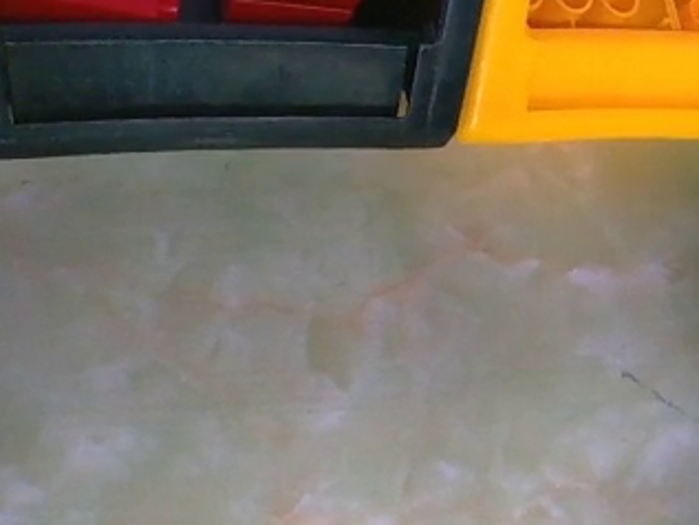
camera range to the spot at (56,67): 19 centimeters.
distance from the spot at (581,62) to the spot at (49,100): 13 centimeters.
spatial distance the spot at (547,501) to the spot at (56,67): 16 centimeters.
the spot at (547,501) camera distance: 23 centimeters.
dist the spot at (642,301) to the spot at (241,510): 14 centimeters.
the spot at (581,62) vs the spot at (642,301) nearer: The spot at (581,62).
